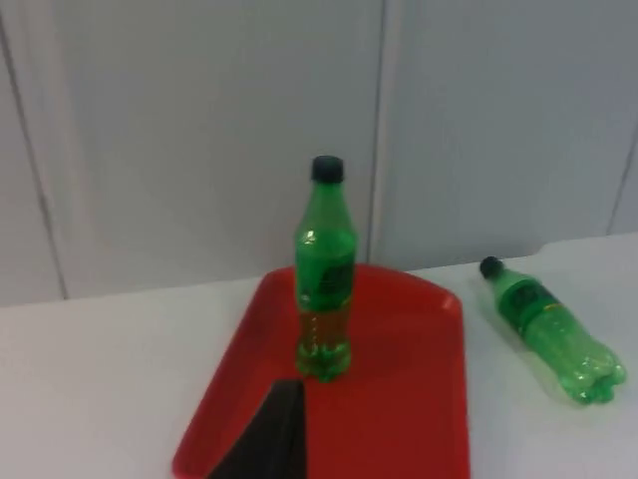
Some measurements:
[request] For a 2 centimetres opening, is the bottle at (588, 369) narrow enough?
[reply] no
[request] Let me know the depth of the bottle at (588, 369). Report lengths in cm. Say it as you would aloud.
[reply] sixty-one centimetres
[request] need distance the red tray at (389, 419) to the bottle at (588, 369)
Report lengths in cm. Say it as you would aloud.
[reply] twenty centimetres
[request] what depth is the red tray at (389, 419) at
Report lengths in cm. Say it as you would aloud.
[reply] sixty centimetres
